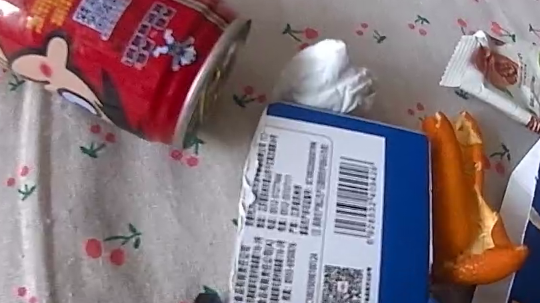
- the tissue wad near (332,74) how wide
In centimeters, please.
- Close to 3 cm.
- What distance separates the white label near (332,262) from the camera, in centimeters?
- Maybe 11 cm.
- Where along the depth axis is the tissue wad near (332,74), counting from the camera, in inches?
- 5 in from the camera.
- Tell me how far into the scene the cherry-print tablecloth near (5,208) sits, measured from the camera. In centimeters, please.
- Estimated at 11 cm.
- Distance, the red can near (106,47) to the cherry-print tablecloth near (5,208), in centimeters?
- Around 7 cm.
